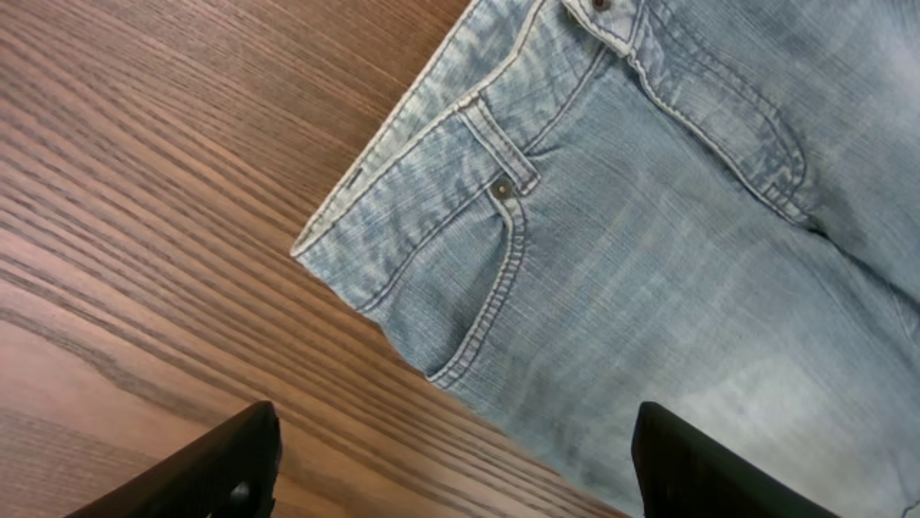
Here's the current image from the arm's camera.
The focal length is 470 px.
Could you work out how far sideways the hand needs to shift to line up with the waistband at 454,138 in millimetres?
Left by 2 mm
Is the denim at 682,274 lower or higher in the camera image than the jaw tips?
Higher
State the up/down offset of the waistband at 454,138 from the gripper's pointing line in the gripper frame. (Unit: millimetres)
Up by 29 mm
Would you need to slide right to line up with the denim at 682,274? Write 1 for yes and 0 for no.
1
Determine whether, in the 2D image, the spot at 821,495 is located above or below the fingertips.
Below
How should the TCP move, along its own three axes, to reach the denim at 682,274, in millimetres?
Right by 121 mm, down by 46 mm, forward by 154 mm
